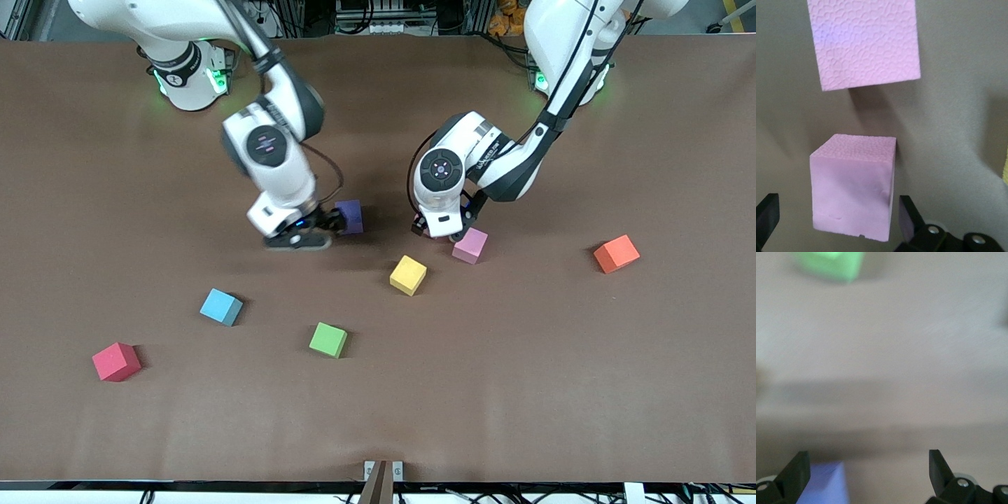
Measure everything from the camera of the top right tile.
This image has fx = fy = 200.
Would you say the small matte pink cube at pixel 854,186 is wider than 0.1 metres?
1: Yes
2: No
2
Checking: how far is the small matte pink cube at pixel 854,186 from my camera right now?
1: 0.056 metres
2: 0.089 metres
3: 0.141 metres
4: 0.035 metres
3
